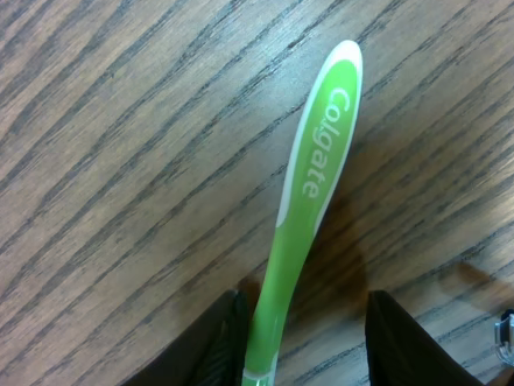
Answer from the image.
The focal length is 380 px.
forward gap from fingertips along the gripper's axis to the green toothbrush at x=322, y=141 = 0.020 metres
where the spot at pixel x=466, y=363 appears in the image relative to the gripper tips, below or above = below
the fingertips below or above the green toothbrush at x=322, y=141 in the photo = below
